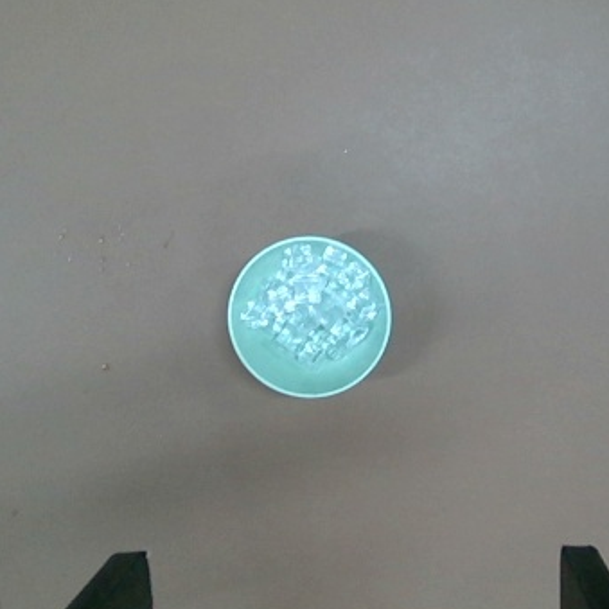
Looking at this frame, how far are the fingertips from the green bowl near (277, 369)? Tell me briefly.
approx 17.3 inches
